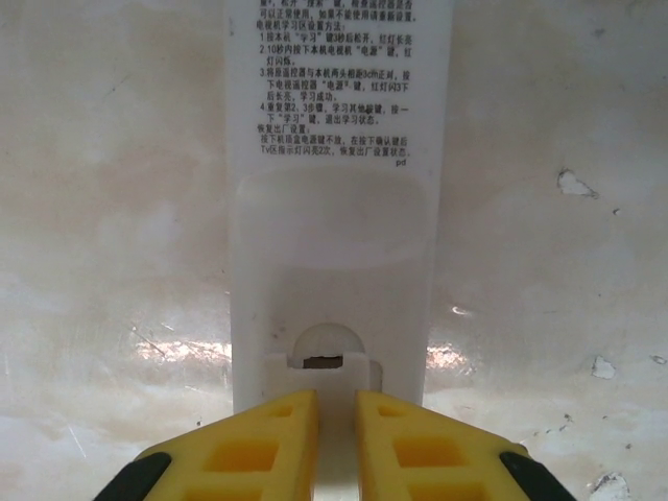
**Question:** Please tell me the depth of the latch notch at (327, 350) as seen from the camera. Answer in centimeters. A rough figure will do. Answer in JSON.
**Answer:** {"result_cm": 9}

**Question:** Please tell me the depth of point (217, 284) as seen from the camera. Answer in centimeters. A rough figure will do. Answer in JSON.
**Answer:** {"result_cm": 11}

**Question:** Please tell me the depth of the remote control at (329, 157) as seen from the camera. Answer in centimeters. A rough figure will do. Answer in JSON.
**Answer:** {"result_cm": 9}

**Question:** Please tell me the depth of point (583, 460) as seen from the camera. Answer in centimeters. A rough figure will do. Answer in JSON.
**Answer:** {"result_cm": 12}

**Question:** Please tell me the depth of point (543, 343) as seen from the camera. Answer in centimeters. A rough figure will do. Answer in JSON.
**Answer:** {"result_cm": 12}

